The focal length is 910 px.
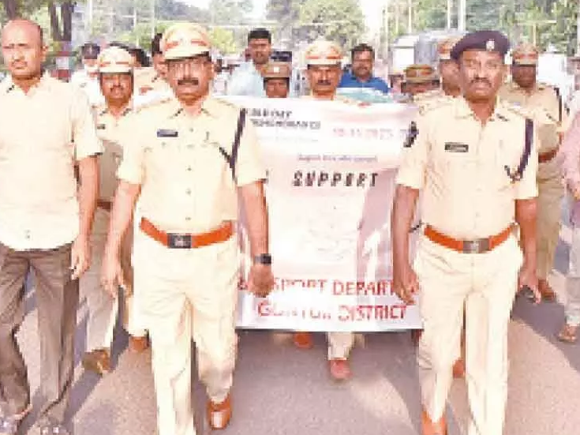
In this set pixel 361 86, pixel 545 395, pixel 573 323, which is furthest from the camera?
pixel 361 86

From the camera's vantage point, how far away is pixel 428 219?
4.06m

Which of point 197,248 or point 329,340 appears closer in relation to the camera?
point 197,248

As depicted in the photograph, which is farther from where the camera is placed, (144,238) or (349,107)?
(349,107)

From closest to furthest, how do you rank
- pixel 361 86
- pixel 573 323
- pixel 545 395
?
1. pixel 545 395
2. pixel 573 323
3. pixel 361 86

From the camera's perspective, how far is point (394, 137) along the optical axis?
5.80 metres

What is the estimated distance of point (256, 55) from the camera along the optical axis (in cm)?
874

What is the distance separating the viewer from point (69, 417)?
4785 mm

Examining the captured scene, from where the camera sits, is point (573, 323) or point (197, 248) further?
point (573, 323)

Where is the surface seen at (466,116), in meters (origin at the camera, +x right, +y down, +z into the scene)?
(0.74, -0.42, 3.84)

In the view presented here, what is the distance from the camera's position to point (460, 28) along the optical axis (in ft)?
172

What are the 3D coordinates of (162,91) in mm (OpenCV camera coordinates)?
(-971, -964, 6960)

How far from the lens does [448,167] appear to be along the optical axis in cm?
389

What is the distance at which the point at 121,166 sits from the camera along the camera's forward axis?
3932 mm

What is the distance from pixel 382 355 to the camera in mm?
5980

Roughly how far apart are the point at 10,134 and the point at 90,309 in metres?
1.86

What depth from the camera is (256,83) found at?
8.58 m

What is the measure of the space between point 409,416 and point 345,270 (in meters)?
1.30

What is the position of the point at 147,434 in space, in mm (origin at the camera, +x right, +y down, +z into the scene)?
(-716, 1094, 4562)

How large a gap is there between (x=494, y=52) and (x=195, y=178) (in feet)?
4.40

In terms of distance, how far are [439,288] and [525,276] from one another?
0.40 meters

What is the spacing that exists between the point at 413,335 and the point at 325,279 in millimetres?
849

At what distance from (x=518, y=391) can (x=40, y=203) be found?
2.89 m
